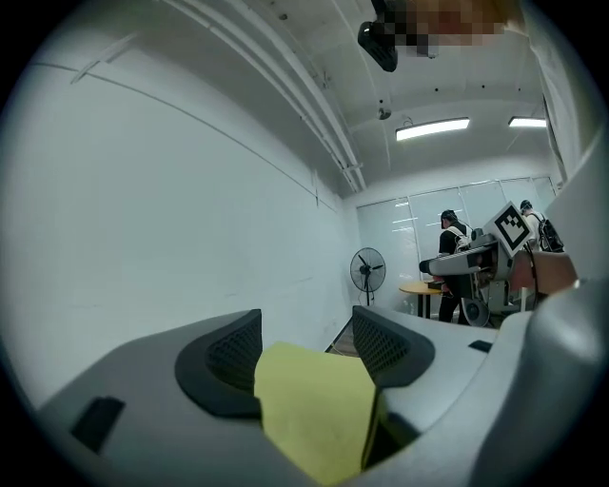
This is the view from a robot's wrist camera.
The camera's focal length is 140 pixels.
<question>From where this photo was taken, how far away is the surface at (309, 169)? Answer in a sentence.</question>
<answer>It's 187 cm away.</answer>
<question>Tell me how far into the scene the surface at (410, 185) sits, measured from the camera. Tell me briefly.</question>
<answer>229 cm from the camera.</answer>
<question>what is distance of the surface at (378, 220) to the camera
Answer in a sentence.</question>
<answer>It's 258 cm away.</answer>
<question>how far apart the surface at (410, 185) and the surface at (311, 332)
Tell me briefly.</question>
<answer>Straight line: 296 cm.</answer>
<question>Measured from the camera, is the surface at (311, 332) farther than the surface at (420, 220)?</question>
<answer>no</answer>
